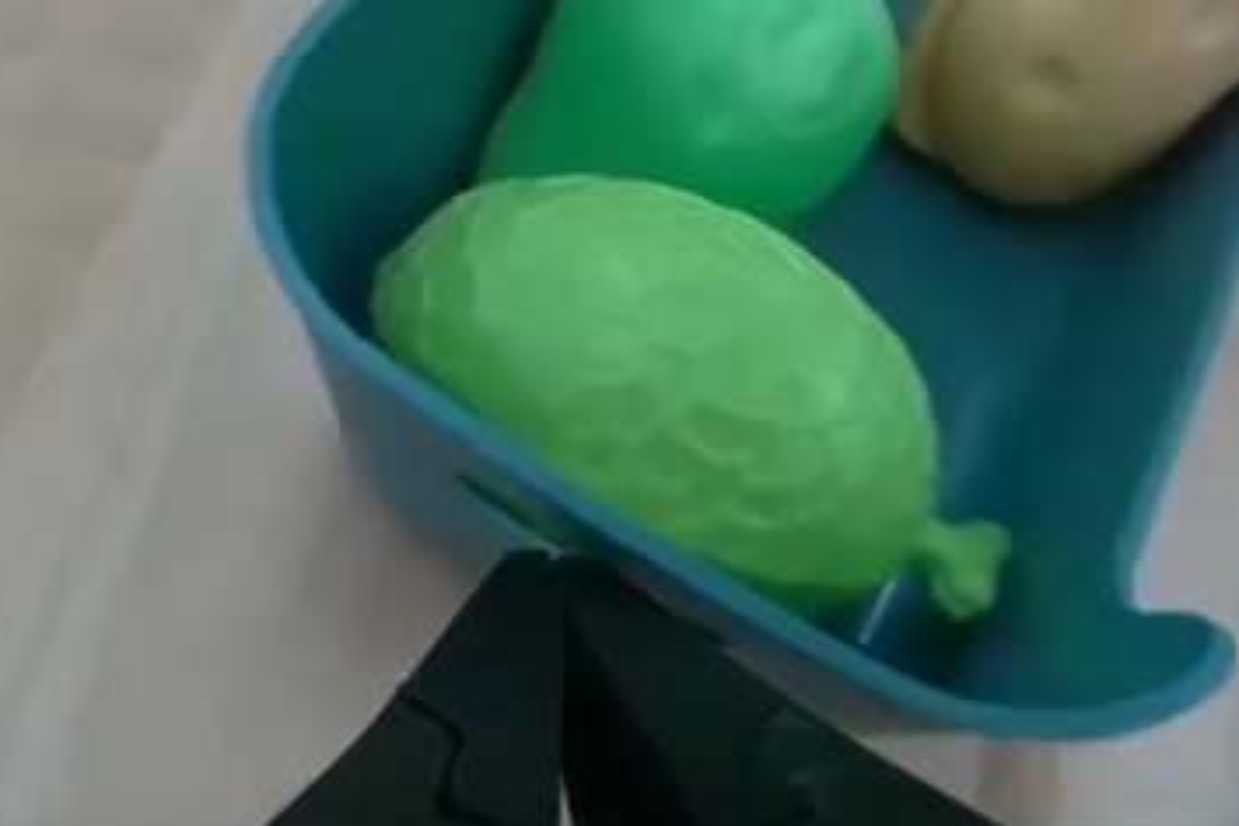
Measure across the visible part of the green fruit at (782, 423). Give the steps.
Physical size ≈ 7.9 cm
Edge pixels: (439, 213), (1000, 556)
Apparent size = √((1000 − 439)² + (556 − 213)²) = 658 px
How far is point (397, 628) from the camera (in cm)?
15.1
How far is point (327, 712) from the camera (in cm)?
14.5
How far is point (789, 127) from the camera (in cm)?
14.2
